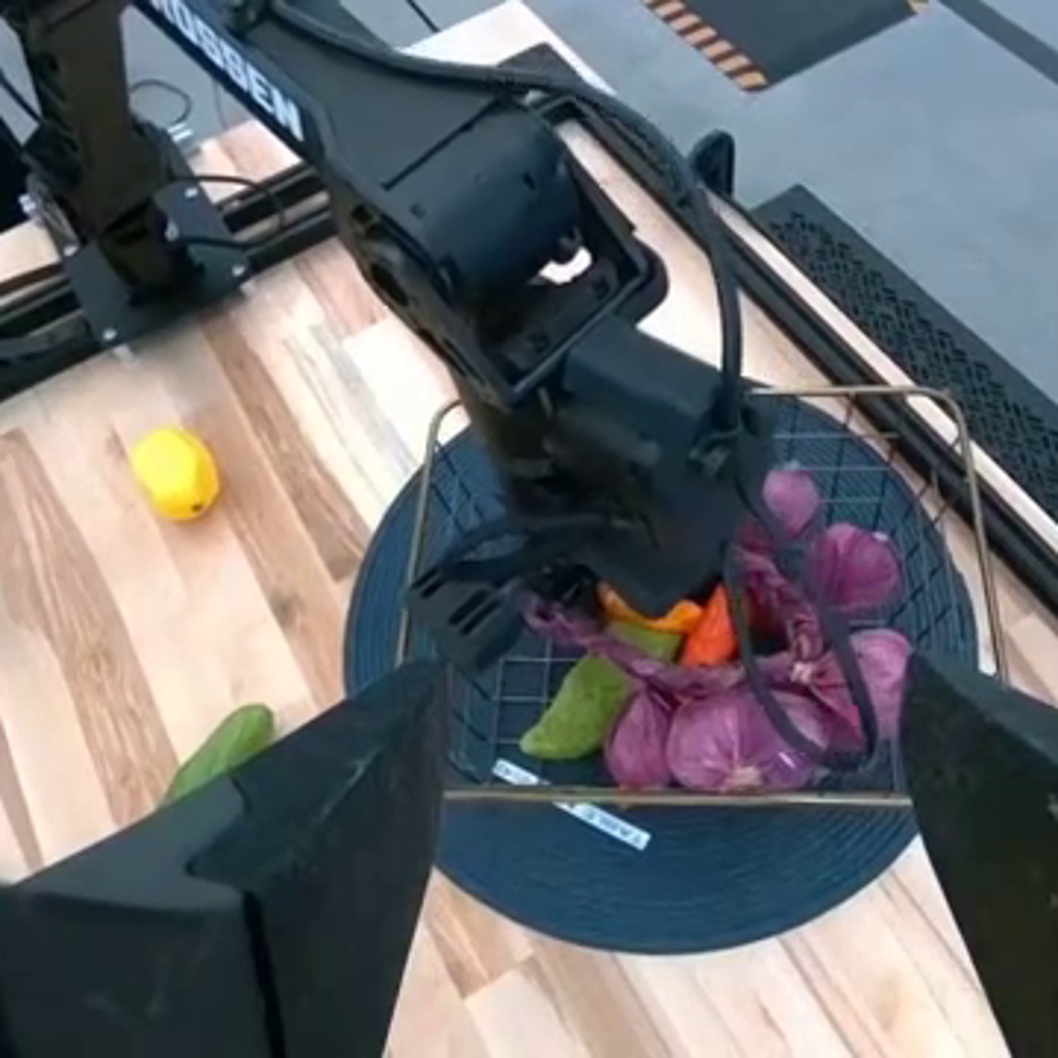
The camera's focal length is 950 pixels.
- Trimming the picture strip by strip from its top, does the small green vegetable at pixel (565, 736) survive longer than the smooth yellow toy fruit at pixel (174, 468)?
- yes
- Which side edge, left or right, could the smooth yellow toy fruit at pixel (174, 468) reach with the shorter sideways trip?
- left
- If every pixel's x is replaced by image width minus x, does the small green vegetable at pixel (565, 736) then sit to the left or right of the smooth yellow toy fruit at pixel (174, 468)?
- left
